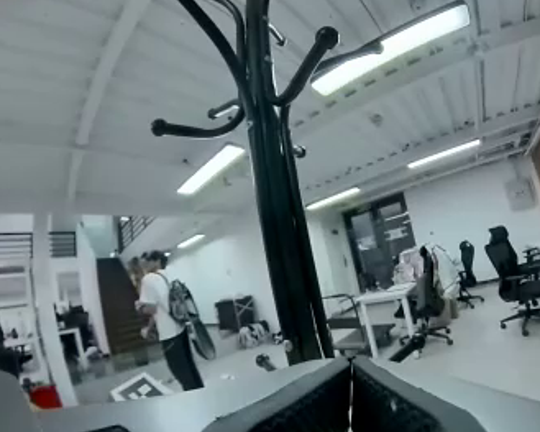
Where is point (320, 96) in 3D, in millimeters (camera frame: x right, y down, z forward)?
(477, -1268, 2455)

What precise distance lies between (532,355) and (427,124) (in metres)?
3.26

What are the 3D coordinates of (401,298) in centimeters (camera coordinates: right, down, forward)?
(132.3, 85.7, 220.7)

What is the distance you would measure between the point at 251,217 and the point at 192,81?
121.84 inches

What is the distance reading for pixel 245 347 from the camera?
179.63 inches

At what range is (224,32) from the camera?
1.68 metres

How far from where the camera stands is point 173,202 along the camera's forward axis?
177.55 inches

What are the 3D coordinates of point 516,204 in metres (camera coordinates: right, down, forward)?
(4.554, -0.332, 3.172)

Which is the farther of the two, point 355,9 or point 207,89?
point 207,89

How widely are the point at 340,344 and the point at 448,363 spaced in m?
1.38

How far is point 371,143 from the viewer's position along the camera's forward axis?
11.743ft

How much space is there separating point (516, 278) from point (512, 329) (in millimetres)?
642

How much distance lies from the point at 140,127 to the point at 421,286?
3.49 metres

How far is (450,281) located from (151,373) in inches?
181.01

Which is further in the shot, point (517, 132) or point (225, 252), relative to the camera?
point (225, 252)

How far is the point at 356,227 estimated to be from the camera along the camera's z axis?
4.51 meters

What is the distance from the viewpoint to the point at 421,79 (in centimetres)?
189.2

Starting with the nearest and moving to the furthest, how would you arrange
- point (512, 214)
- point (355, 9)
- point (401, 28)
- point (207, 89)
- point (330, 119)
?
1. point (401, 28)
2. point (355, 9)
3. point (207, 89)
4. point (330, 119)
5. point (512, 214)

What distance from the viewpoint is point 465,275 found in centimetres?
311.9

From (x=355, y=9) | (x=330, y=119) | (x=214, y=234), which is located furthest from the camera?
(x=214, y=234)

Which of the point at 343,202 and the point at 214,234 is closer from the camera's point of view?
the point at 343,202

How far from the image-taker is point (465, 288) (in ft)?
10.07

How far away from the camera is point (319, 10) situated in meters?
1.51
